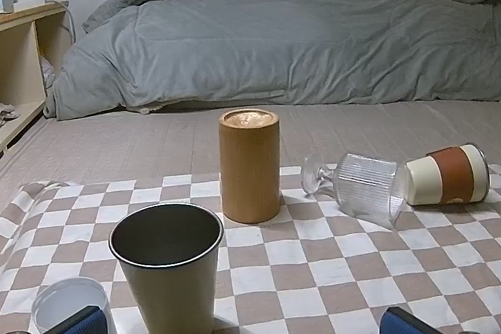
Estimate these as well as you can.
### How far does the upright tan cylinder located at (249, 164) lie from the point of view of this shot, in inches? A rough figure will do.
Approximately 18 in.

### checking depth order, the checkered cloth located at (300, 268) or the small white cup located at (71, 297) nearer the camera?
The small white cup.

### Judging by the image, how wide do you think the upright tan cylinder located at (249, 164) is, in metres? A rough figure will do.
Approximately 0.07 m.

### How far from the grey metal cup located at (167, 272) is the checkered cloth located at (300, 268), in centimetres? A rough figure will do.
Approximately 18 cm.

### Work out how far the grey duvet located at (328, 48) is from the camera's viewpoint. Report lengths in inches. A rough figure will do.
Approximately 43 in.

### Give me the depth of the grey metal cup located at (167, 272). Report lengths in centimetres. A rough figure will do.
Approximately 26 cm.

